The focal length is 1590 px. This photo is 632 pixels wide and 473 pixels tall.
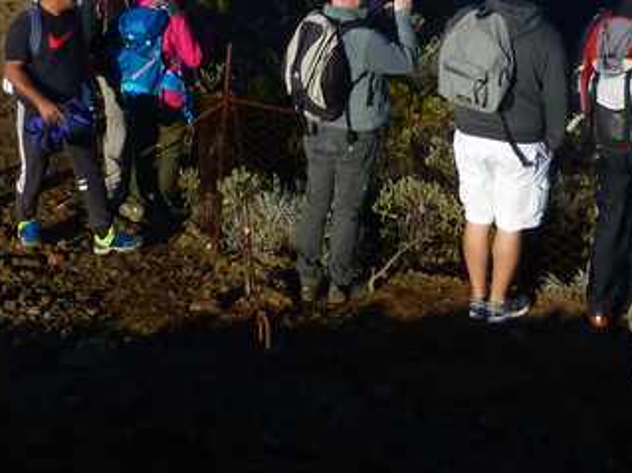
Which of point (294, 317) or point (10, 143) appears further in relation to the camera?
point (10, 143)

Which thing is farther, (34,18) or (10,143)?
(10,143)

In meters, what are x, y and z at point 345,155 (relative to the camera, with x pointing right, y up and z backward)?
(0.12, 0.34, -6.68)

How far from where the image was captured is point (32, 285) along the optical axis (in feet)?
24.8

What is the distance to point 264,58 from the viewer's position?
1095cm

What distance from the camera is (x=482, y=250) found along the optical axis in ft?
21.9

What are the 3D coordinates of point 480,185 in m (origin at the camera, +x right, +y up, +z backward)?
(0.67, 0.21, -6.45)

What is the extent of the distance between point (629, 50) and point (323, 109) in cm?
126

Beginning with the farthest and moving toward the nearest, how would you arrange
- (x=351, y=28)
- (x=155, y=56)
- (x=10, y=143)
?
1. (x=10, y=143)
2. (x=155, y=56)
3. (x=351, y=28)

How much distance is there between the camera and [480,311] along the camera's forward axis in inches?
272

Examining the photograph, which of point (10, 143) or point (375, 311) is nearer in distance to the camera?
point (375, 311)

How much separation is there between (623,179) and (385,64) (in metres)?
1.06

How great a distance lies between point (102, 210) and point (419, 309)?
1676 mm

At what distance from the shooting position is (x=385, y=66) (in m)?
6.43

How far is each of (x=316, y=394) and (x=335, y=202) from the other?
101 cm

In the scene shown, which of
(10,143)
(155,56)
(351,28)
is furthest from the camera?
(10,143)

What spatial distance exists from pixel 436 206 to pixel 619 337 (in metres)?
1.54

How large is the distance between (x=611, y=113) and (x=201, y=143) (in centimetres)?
286

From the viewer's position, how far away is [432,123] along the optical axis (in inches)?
359

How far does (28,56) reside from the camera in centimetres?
726

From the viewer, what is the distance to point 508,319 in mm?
6929

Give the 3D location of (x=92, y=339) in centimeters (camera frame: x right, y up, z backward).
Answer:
(-96, -44, -682)

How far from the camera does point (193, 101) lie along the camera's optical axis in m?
8.33
